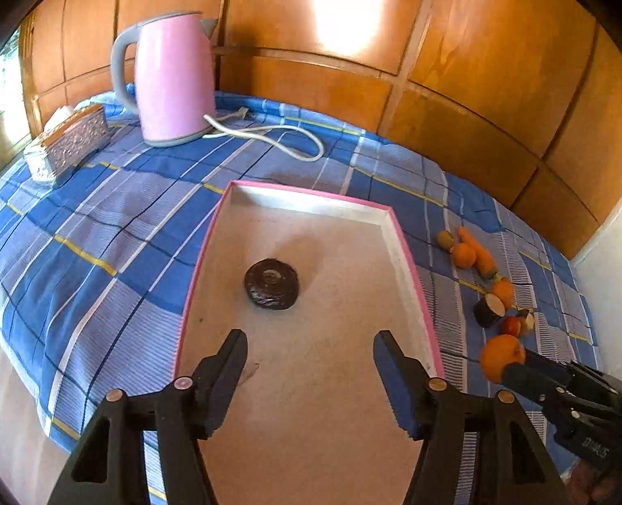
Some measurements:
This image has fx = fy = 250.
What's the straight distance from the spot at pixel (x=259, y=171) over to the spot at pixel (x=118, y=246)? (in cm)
20.6 cm
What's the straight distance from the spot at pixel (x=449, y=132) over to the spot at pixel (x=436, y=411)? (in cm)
53.1 cm
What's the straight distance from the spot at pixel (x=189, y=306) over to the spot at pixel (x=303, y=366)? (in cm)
9.3 cm
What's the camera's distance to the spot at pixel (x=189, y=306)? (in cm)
15.3 cm
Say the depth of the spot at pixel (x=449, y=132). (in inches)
16.5 in
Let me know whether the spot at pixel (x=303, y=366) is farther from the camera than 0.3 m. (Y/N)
N
